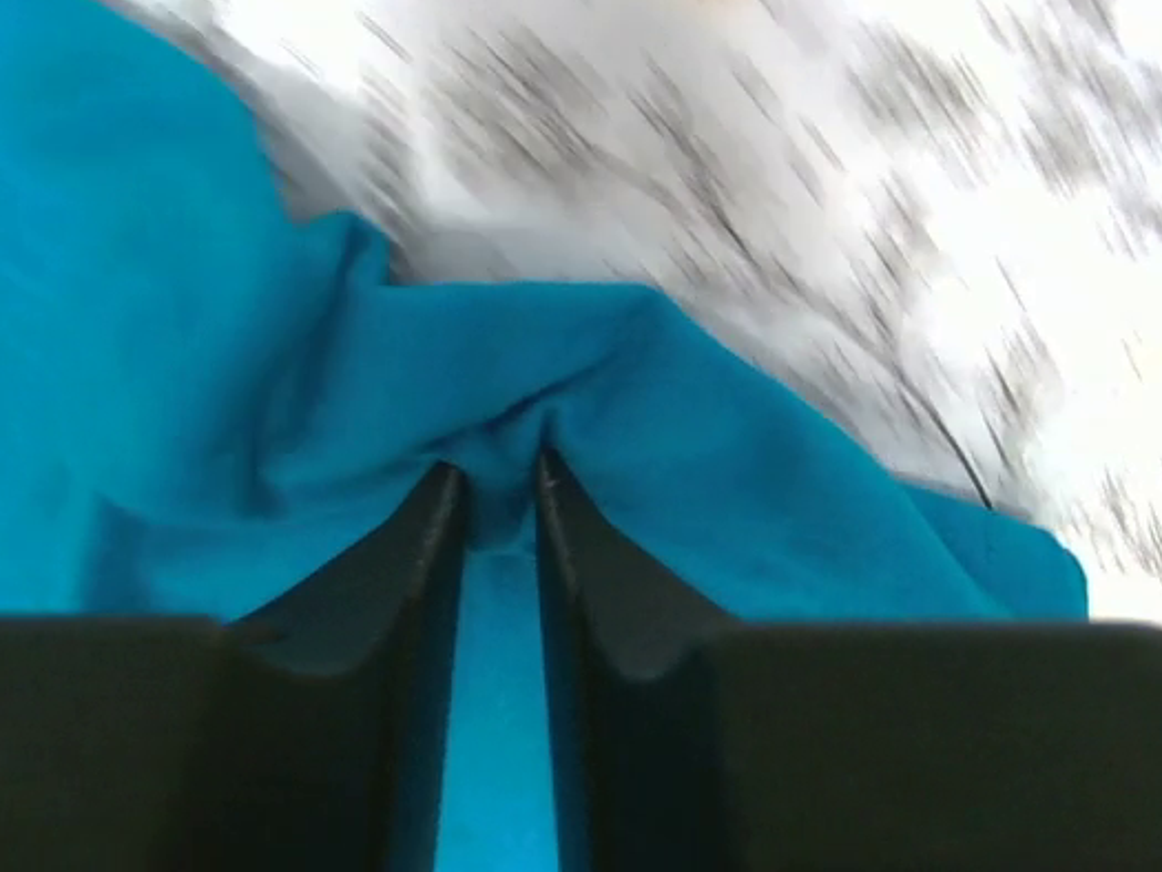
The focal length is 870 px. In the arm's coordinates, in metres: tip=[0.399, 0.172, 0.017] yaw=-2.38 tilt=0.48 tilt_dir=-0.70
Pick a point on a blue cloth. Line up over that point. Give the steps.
Blue cloth: pixel (98, 386)
Going straight down, the gripper lands at: (497, 469)
Offset right in the image ≈ -0.065 m
Offset up in the image ≈ 0.015 m
Image right, in the arm's axes = (cos(yaw), sin(yaw)) = (cos(-2.38), sin(-2.38)) = (-0.724, -0.690)
Image up, in the arm's axes = (-sin(yaw), cos(yaw)) = (0.690, -0.724)
Move = offset right * image right + offset up * image up = -0.065 * (-0.724, -0.690) + 0.015 * (0.690, -0.724) = (0.057, 0.034) m
Target = tip + move = (0.399, 0.172) + (0.057, 0.034) = (0.456, 0.206) m
Distance to move = sqrt(0.057^2 + 0.034^2) = 0.066 m
Already lined up (within 0.02 m)? 0.066 >= 0.02, so no
